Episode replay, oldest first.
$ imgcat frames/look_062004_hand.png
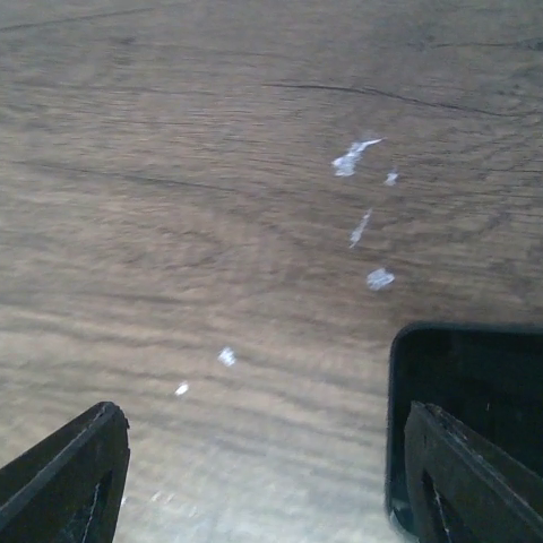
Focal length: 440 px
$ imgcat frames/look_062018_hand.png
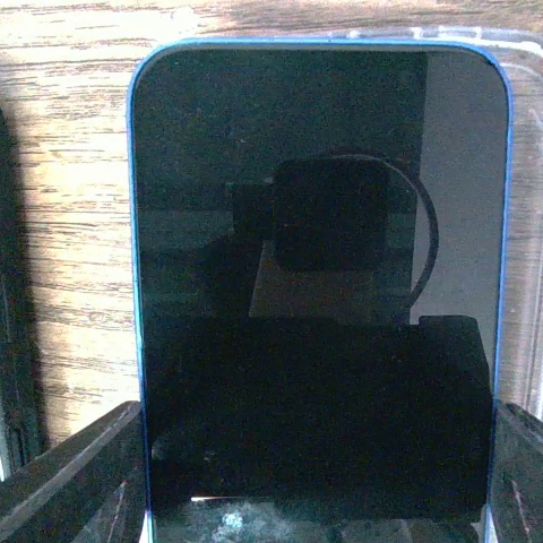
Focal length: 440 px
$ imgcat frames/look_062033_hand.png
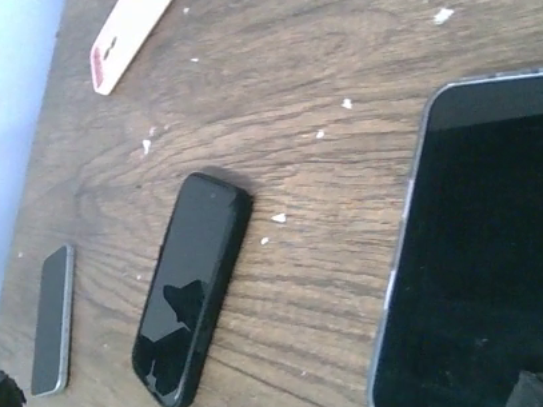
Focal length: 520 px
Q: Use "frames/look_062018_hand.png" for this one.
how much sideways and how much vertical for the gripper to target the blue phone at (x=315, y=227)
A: left: 0.1 centimetres; up: 4.4 centimetres
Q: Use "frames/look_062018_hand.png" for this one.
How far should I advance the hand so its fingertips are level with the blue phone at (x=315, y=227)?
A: 0.7 centimetres
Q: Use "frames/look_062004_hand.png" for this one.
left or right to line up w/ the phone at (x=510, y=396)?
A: right
